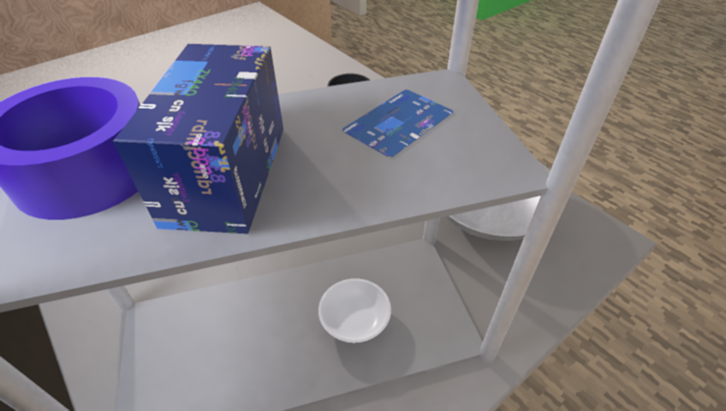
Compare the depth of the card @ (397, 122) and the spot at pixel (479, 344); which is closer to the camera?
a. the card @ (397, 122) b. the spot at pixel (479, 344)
a. the card @ (397, 122)
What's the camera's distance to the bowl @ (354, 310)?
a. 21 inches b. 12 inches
a. 21 inches
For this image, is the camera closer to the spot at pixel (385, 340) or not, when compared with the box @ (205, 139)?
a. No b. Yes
a. No
